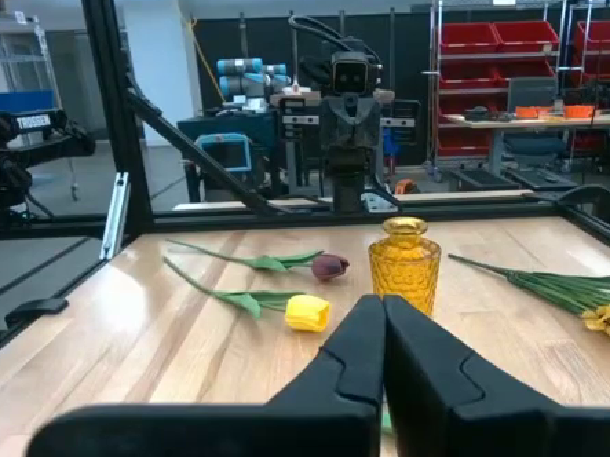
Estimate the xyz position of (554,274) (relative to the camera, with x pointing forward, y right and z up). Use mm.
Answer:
(478, 282, -52)

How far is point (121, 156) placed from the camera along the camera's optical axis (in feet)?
2.439

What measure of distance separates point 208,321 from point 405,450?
0.428 metres

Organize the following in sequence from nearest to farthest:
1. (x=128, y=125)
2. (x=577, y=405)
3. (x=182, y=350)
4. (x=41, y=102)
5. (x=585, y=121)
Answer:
(x=577, y=405) → (x=182, y=350) → (x=128, y=125) → (x=585, y=121) → (x=41, y=102)

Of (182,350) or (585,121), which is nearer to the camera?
(182,350)

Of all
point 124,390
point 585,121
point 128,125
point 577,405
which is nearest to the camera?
point 577,405

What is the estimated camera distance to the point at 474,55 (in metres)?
3.952

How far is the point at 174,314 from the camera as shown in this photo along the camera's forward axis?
19.91 inches

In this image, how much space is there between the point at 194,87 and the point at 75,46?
3.812ft

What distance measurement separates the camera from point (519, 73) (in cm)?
402.1

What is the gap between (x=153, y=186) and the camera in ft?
13.383

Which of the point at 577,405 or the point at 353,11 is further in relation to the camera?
the point at 353,11

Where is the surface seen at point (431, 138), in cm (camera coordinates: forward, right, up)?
(424.1, 123.4, 87.5)

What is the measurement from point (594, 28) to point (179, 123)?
3798mm

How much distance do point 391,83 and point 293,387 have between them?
462.4cm

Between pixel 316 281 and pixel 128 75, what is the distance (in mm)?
446

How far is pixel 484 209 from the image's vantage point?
0.733 m

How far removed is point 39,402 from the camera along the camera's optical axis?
1.244 feet

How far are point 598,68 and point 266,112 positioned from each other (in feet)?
10.892

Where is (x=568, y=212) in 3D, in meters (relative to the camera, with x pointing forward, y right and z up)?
(0.703, 0.438, 0.027)

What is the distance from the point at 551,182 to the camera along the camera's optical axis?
2.141m

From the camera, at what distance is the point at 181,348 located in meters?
0.438

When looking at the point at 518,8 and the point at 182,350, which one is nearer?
the point at 182,350
